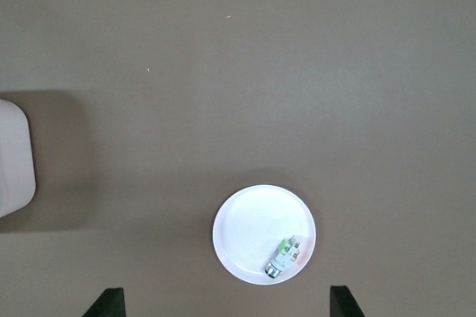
Operator: Check whether the plate measures more than 37 cm from side to side. Return a boolean.
Robot: false
Operator: Depth reading at the plate? Use cm. A rough figure will do.
Robot: 62 cm
